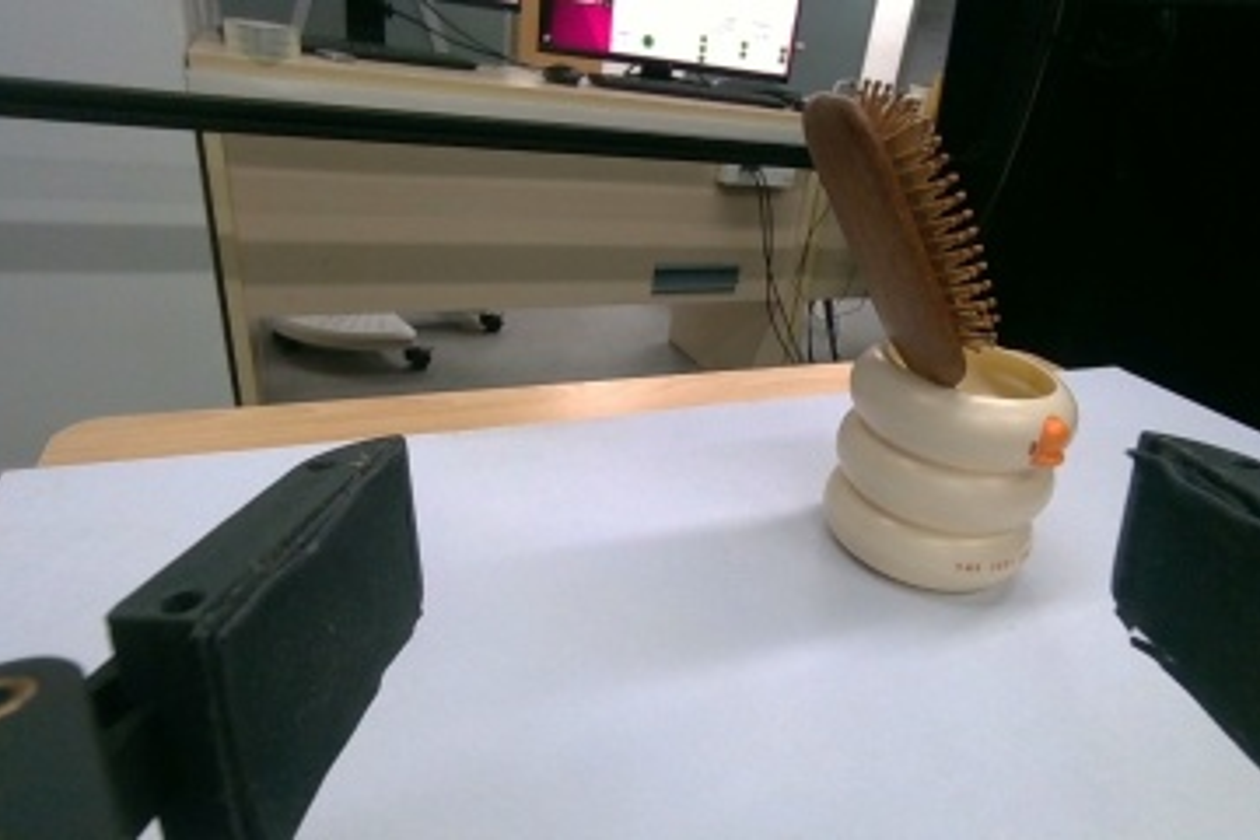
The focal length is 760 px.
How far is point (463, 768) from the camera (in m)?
0.238
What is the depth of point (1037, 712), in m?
0.293
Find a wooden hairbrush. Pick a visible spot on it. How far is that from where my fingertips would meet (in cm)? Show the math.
Where the fingertips would meet: pixel (753, 464), depth: about 11.2 cm
Wooden hairbrush: pixel (880, 162), depth: about 26.6 cm
Ahead = object depth - fingertip depth = 26.6 - 11.2 = 15.4 cm
Right of the fingertips: about 5.9 cm
Down from the fingertips: about -9.7 cm
Straight-line distance = sqrt(ahead^2 + right^2 + down^2) = sqrt(15.4^2 + 5.9^2 + (-9.7)^2) = 19.1 cm
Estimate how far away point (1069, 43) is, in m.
1.372
